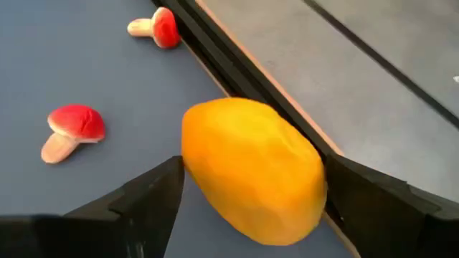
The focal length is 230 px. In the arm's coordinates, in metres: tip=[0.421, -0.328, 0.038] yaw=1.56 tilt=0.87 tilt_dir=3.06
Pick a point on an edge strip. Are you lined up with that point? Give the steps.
Edge strip: at (237, 68)
Going straight down, the gripper lands at: (251, 168)
Offset right in the image ~ -0.005 m
Offset up in the image ~ 0.076 m
Image right, in the arm's axes = (cos(yaw), sin(yaw)) = (cos(1.56), sin(1.56)) = (0.011, 1.000)
Image up, in the arm's axes = (-sin(yaw), cos(yaw)) = (-1.000, 0.011)
Move = offset right * image right + offset up * image up = -0.005 * (0.011, 1.000) + 0.076 * (-1.000, 0.011) = (-0.076, -0.004) m
Goal = tip + move = (0.421, -0.328) + (-0.076, -0.004) = (0.345, -0.332) m
Distance to move = sqrt((-0.076)**2 + (-0.004)**2) = 0.076 m
Lined up (within 0.02 m)? 0.076 >= 0.02, so no
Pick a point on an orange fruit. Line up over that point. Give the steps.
Orange fruit: at (250, 168)
Going straight down, the gripper lands at: (251, 168)
Offset right in the image ~ -0.004 m
Offset up in the image ~ -0.007 m
Image right, in the arm's axes = (cos(yaw), sin(yaw)) = (cos(1.56), sin(1.56)) = (0.011, 1.000)
Image up, in the arm's axes = (-sin(yaw), cos(yaw)) = (-1.000, 0.011)
Move = offset right * image right + offset up * image up = -0.004 * (0.011, 1.000) + (-0.007) * (-1.000, 0.011) = (0.007, -0.004) m
Goal = tip + move = (0.421, -0.328) + (0.007, -0.004) = (0.428, -0.332) m
Distance to move = sqrt(0.007**2 + (-0.004)**2) = 0.008 m
Lined up before moving (within 0.02 m)? 0.008 < 0.02, so yes
